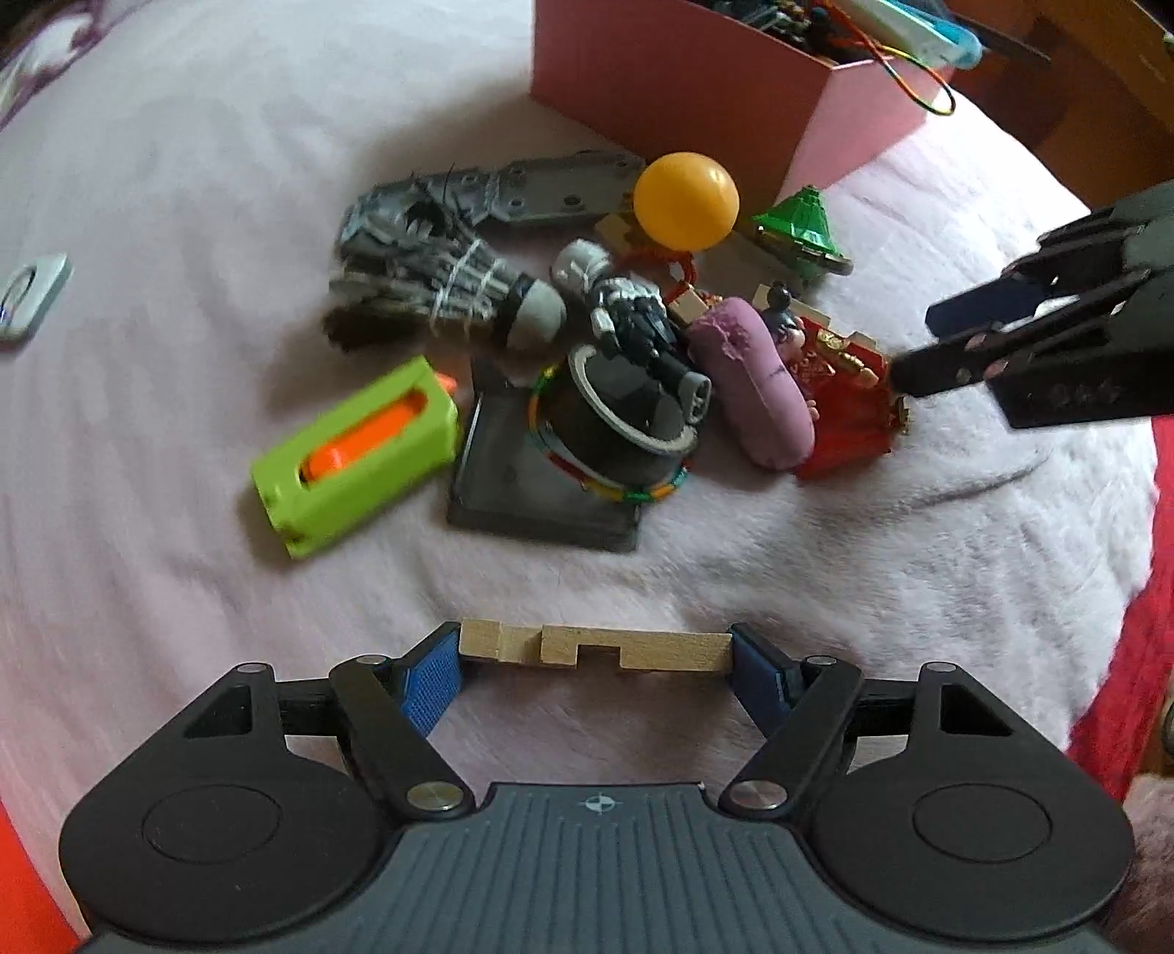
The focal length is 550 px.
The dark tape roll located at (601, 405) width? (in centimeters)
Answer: 4.6 cm
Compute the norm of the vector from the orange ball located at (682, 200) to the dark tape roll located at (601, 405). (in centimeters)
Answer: 8.5 cm
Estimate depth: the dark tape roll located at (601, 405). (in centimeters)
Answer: 15.3 cm
